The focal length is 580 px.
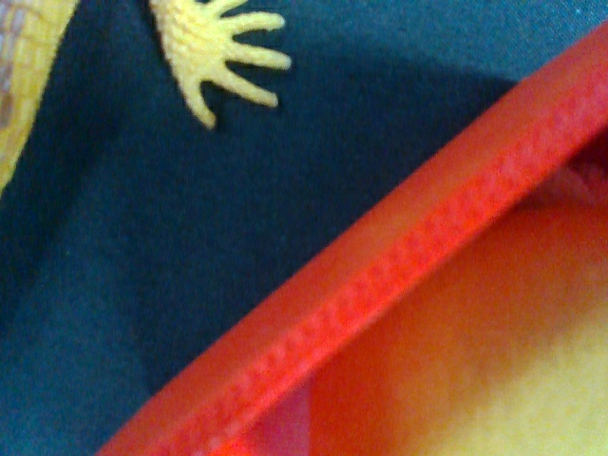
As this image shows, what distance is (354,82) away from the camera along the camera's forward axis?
119mm

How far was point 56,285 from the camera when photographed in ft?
0.396

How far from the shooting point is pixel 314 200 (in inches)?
4.70

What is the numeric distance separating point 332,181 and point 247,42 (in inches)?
1.32

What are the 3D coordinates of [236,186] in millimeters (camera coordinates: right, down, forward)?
(-14, -9, 120)

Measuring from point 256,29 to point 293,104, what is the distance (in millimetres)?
17

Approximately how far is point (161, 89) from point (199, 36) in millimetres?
14

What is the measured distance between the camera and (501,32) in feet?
0.387

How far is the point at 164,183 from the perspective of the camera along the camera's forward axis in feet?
0.393

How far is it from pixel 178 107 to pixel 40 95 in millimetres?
26

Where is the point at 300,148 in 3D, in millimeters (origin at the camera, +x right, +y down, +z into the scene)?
(-1, -17, 119)

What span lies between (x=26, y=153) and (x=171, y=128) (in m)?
0.030

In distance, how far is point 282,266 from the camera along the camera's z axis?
0.120 metres

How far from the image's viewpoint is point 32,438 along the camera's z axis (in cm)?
12.1

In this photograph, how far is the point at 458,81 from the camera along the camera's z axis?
0.118 metres

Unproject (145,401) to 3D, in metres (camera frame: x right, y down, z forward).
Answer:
(-0.033, 0.036, 0.121)

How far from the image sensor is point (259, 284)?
0.120 meters

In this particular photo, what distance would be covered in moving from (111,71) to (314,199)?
0.162 ft
